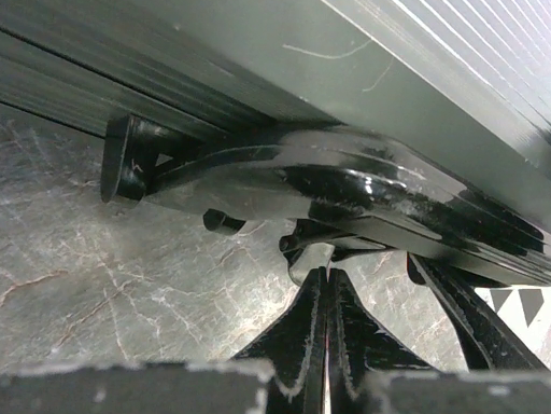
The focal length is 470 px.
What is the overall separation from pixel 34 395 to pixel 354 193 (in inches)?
2.34

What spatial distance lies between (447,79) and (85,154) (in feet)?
0.352

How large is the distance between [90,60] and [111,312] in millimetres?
91

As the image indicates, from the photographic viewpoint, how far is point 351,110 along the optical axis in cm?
8.5

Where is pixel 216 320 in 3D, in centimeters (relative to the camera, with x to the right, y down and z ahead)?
(-2.1, 4.1, 17.1)

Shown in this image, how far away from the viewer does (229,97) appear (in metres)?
0.083

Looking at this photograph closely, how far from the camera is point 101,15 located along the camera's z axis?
0.067 m

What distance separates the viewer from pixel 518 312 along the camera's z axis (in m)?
0.316

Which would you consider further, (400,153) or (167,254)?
(167,254)

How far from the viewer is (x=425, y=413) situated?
3.0 centimetres

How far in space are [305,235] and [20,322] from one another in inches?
3.28

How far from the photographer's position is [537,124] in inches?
4.85

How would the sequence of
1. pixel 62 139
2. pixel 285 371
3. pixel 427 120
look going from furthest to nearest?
pixel 62 139
pixel 427 120
pixel 285 371

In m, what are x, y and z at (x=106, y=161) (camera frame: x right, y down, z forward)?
(-0.038, -0.010, 0.110)

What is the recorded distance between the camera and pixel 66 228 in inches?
5.64

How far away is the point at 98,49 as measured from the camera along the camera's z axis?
0.076 meters

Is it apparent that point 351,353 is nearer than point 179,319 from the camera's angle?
Yes

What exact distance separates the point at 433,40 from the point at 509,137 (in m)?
0.036

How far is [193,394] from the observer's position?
33 millimetres

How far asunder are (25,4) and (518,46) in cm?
11.1

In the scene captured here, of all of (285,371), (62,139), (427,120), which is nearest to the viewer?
(285,371)

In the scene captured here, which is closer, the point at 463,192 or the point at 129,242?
the point at 463,192

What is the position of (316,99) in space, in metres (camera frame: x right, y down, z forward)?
(0.007, -0.019, 0.082)
